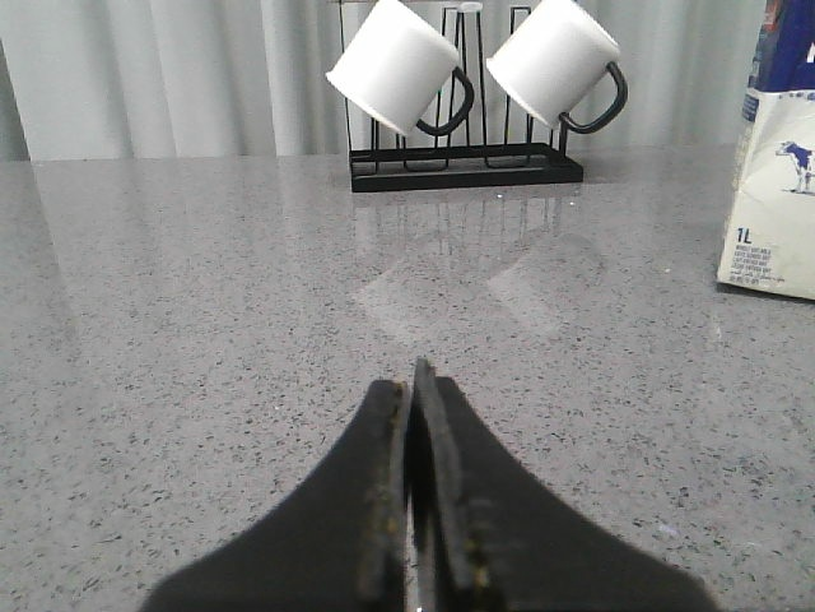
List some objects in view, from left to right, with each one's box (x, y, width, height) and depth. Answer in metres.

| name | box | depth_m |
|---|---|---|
| white mug | [326, 0, 148, 136] | 0.521 |
| black metal mug rack | [345, 3, 238, 190] | 0.681 |
| white mug | [486, 0, 142, 134] | 0.533 |
| white and blue carton | [718, 0, 97, 300] | 0.348 |

